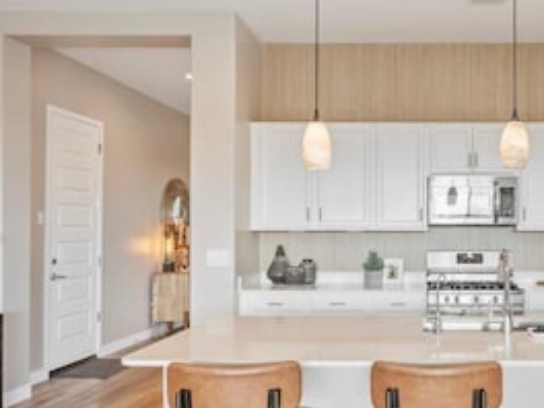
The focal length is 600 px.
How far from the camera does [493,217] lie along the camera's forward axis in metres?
4.54

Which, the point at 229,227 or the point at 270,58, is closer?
the point at 229,227

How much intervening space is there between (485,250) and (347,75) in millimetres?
1944

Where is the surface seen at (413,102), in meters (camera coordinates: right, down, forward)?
(1.24, -0.89, 5.08)

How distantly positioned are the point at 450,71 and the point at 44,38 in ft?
10.4

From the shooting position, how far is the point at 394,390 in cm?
196

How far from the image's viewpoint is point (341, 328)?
9.51 ft

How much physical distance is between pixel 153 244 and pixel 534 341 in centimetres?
605

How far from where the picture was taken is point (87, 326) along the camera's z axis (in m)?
6.56

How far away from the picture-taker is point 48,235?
596 centimetres

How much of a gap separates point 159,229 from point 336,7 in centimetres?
441

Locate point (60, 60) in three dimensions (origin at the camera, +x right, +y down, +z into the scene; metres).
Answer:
(-1.81, -1.29, 6.08)

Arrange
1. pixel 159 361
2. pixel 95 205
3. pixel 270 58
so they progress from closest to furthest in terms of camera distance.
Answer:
pixel 159 361 < pixel 270 58 < pixel 95 205

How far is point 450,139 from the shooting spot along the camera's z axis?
4686 mm

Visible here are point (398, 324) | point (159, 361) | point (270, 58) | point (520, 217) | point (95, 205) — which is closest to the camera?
point (159, 361)

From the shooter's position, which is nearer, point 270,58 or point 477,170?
point 477,170

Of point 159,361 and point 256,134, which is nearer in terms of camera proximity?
point 159,361

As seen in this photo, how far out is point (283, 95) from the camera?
538 cm

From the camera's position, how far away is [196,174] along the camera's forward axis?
4.61 m

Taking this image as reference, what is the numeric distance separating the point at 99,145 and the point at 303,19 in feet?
9.51

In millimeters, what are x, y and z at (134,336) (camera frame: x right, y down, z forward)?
(-1474, 1532, 7386)

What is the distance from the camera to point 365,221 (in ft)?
15.9

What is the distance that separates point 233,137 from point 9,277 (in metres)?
2.05
